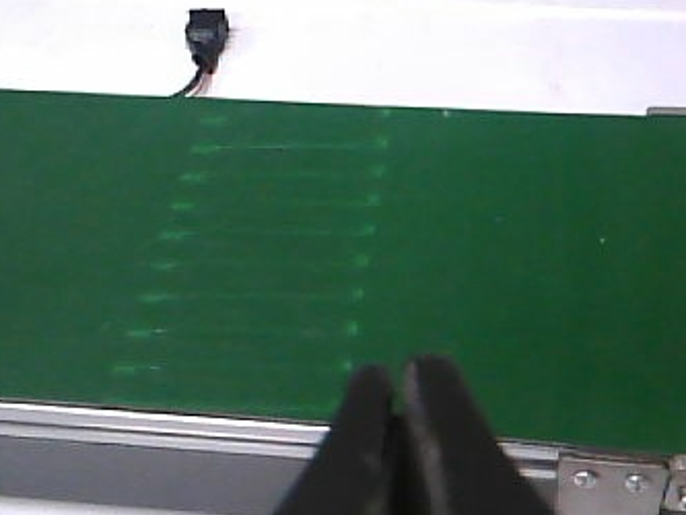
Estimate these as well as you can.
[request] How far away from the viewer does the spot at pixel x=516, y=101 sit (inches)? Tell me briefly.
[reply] The spot at pixel x=516, y=101 is at a depth of 19.9 inches.
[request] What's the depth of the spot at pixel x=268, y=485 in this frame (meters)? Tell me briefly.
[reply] The spot at pixel x=268, y=485 has a depth from the camera of 0.362 meters.
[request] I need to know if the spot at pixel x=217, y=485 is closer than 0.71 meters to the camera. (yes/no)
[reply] Yes
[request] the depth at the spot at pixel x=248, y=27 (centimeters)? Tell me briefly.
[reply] The z-distance from the camera to the spot at pixel x=248, y=27 is 56.3 centimeters.
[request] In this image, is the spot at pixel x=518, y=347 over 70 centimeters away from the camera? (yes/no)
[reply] No
